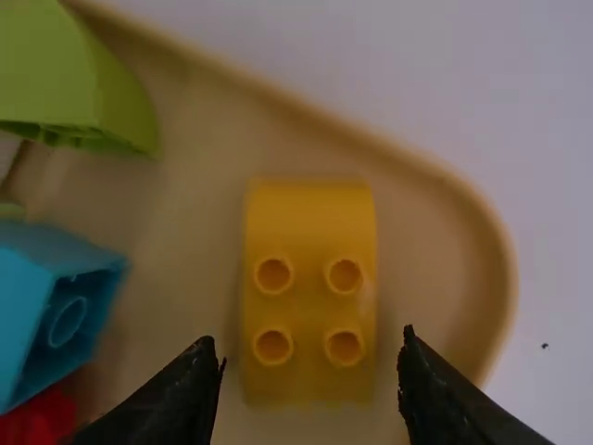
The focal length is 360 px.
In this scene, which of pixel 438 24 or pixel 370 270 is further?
pixel 438 24

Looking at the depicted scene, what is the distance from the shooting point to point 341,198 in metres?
0.091

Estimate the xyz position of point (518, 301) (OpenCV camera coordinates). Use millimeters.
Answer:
(64, 23, 108)

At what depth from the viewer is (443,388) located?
67 millimetres

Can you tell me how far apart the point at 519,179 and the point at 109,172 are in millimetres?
123

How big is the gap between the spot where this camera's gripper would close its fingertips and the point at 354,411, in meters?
0.027

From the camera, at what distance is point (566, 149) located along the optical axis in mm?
107

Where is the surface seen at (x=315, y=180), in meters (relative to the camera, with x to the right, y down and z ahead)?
(0.003, -0.013, 0.104)

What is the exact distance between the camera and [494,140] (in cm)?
10.8

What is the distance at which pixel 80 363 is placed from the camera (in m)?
0.095

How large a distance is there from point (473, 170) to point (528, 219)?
2.2 cm

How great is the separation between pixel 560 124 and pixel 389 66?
0.177 ft

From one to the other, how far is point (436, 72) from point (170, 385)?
0.353 ft

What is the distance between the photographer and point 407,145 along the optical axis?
108mm

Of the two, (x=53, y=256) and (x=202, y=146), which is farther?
(x=202, y=146)

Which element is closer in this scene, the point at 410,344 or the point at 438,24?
the point at 410,344

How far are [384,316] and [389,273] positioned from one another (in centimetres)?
1.3

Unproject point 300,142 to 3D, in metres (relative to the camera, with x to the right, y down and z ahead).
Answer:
(-0.001, -0.024, 0.106)

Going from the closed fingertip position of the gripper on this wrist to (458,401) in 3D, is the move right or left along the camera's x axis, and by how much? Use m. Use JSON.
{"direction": "right", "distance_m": 0.026}

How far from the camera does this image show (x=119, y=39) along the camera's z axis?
0.346 ft

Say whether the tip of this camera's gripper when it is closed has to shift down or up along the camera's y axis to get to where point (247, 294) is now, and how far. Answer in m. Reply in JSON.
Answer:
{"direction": "up", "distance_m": 0.018}

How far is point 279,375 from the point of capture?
0.292 ft

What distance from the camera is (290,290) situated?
8.8 cm

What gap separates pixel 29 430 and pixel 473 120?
0.142 metres

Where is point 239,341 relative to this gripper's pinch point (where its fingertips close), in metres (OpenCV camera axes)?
(-0.020, 0.000, 0.013)
